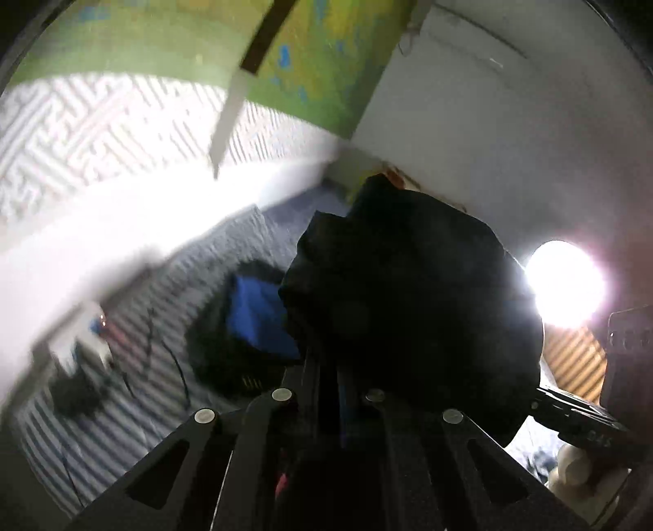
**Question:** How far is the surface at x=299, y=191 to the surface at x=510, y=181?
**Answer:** Around 150.2 cm, point to point.

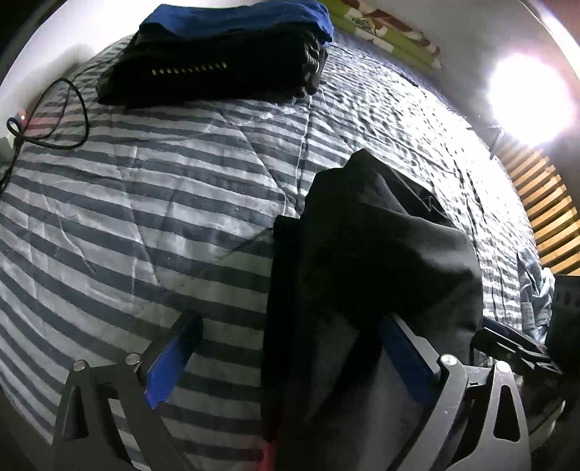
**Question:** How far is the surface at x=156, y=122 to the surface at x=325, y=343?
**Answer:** Around 22.3 cm, point to point.

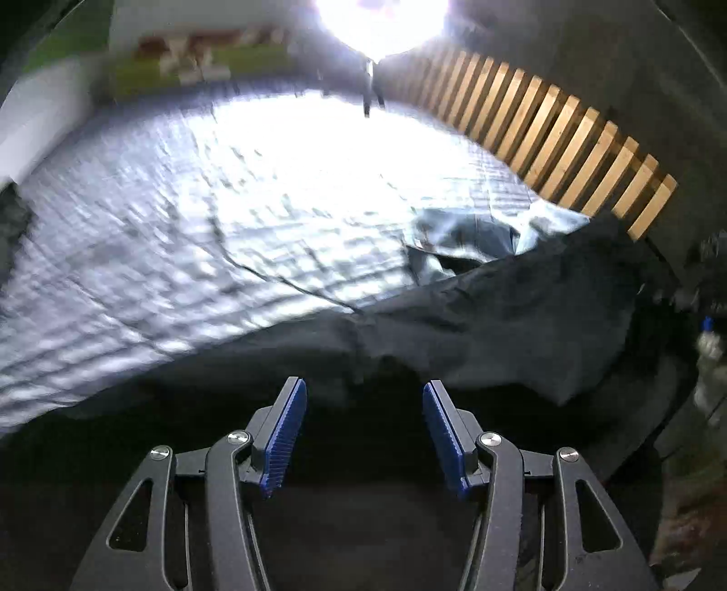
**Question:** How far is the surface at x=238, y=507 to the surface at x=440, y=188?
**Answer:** Around 42.8 cm, point to point.

